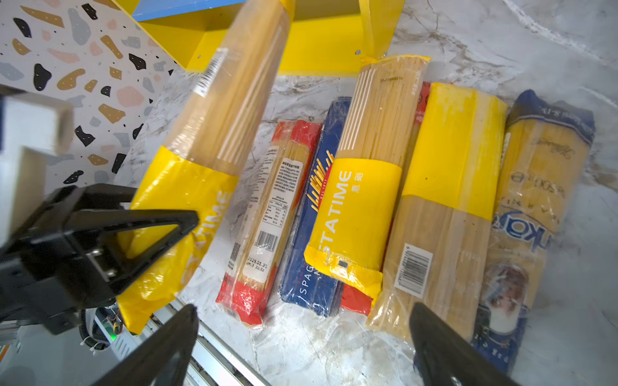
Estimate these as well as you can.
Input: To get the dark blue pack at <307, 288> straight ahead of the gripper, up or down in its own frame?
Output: down
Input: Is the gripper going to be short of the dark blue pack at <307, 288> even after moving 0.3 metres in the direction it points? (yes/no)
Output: no
